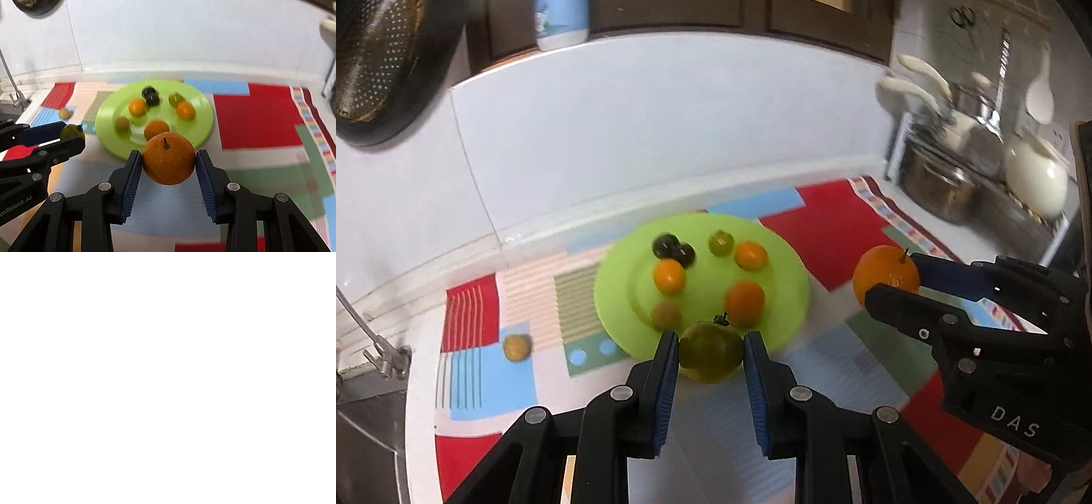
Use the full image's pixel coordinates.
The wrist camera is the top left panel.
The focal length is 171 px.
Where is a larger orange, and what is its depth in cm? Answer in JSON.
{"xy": [169, 158], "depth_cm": 10.6}
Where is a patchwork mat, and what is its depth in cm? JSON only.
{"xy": [257, 117], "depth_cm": 31.3}
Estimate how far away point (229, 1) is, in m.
0.282
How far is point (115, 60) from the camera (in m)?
0.394
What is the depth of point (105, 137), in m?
0.273
